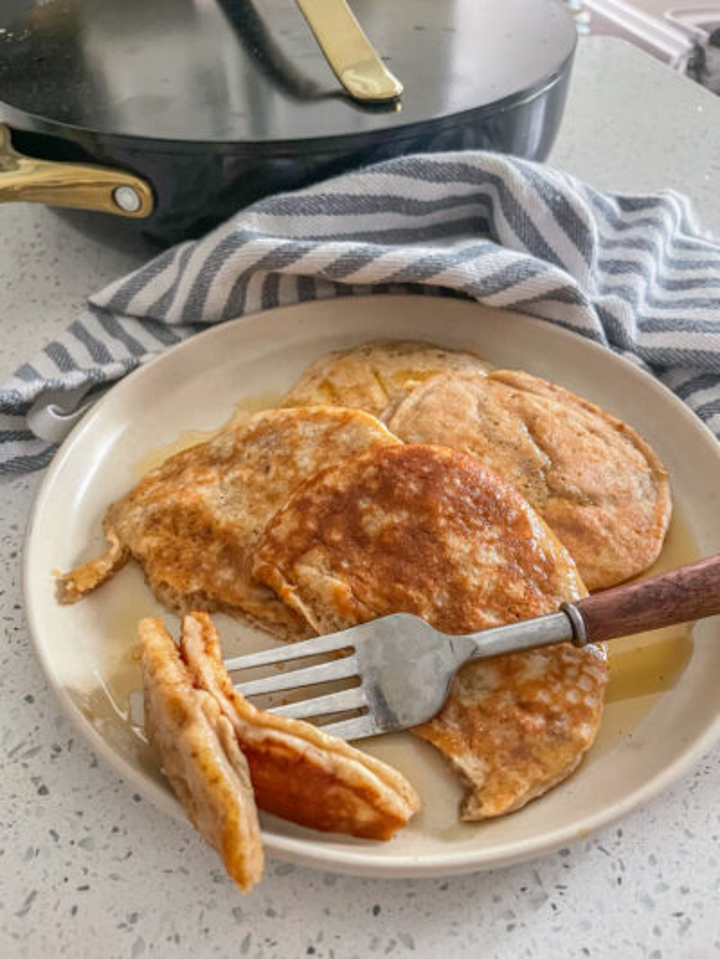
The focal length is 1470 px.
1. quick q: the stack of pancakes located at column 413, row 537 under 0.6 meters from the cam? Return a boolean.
true
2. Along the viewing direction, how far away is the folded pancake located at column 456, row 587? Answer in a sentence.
Measured from the camera, the folded pancake located at column 456, row 587 is 0.452 meters away.
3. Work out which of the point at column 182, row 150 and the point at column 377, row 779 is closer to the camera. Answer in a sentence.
Of the point at column 182, row 150 and the point at column 377, row 779, the lower depth value goes to the point at column 377, row 779.
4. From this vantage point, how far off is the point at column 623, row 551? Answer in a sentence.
From where the picture was taken, the point at column 623, row 551 is about 0.481 meters away.
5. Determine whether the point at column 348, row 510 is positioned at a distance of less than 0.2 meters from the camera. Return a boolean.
false
